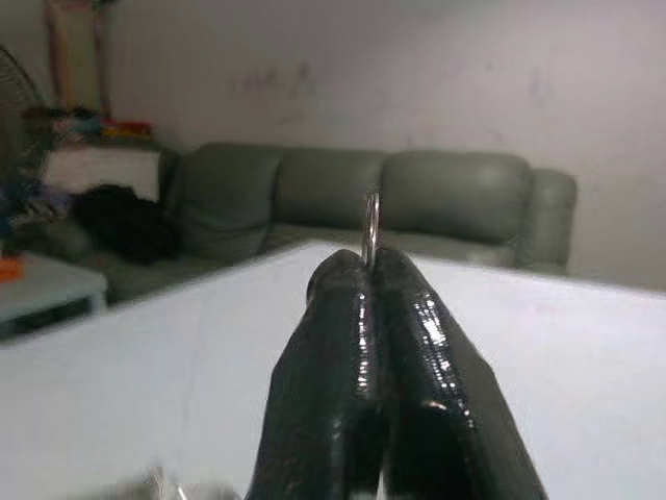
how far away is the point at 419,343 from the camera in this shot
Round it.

I'd say 0.06 m.

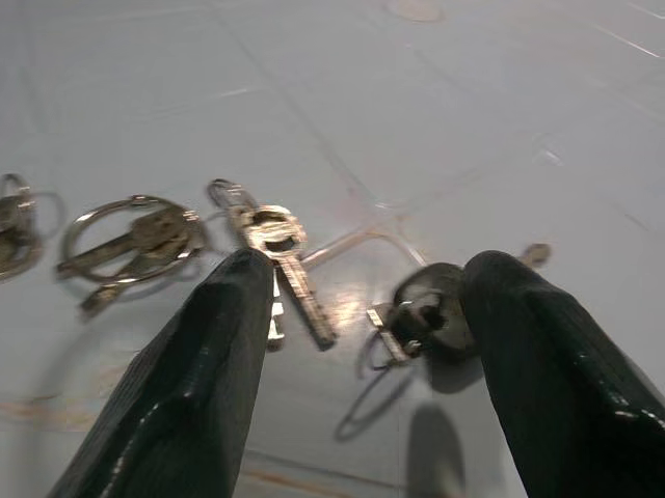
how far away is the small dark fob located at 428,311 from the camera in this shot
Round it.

I'd say 0.13 m.

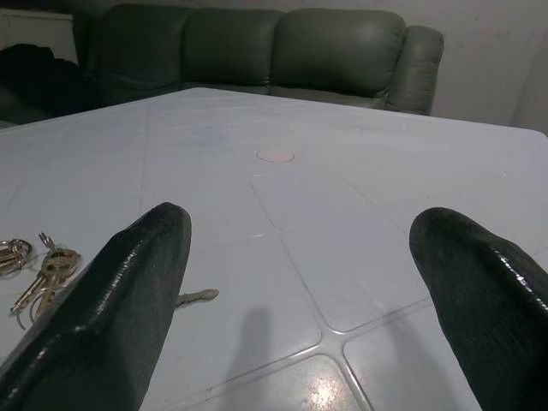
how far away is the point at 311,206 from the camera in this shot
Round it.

I'd say 0.32 m.

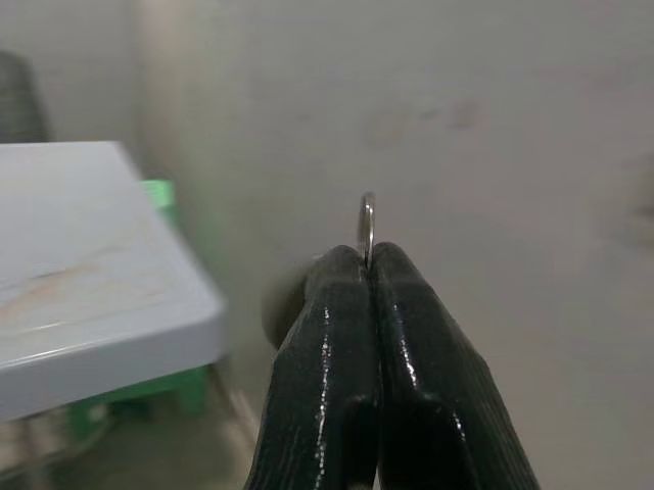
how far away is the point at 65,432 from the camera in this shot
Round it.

I'd say 0.91 m.

